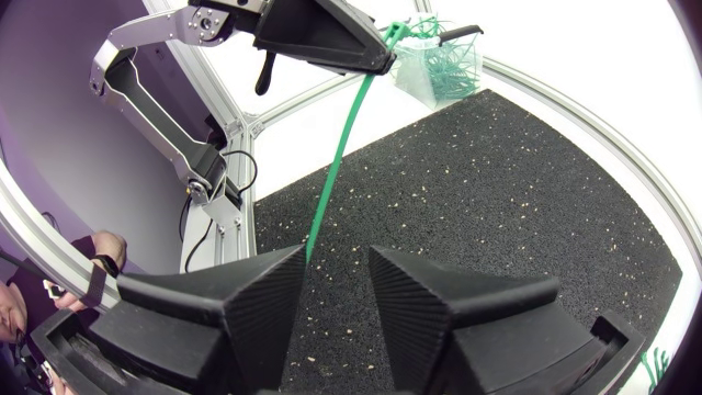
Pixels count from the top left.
am i right that the spot at pixel x=287, y=175 is further from camera than the spot at pixel x=166, y=187
Answer:
no
What's the straight distance from the spot at pixel x=287, y=175 over to the spot at pixel x=218, y=138 (centimeters)? No need to be exact.
Answer:
44 cm
Checking: how far is the spot at pixel x=353, y=277 from the spot at pixel x=451, y=278 (centimeters)? No need to be exact.
Answer:
28 cm
What's the distance from my viewpoint to the spot at pixel x=451, y=278 (centimeters)? No need to be exact.
Answer:
5 cm
Find out if the spot at pixel x=268, y=30 is farther than 7 cm from the camera
Answer:
yes
How far does the spot at pixel x=353, y=277 lie from the point of view of this shot (centimeters)? No need to be exact.
Answer:
31 cm
Compare the depth of the spot at pixel x=218, y=138 and the spot at pixel x=376, y=184; which is closer to the camera?
Answer:
the spot at pixel x=376, y=184
How far is the spot at pixel x=376, y=184 located from the spot at pixel x=166, y=187 (centimeters)? No need to be exact.
Answer:
188 cm
